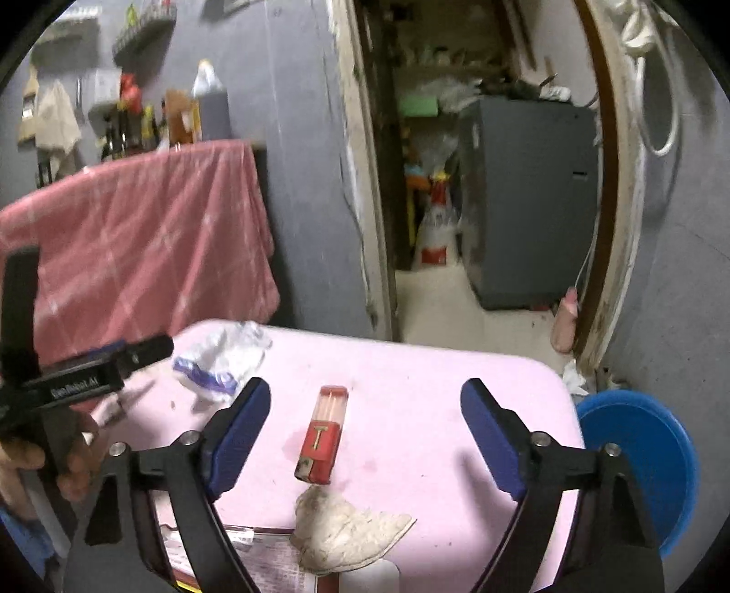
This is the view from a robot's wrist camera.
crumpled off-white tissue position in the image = <342, 531>
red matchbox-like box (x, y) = <321, 434>
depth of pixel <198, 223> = 405 millimeters
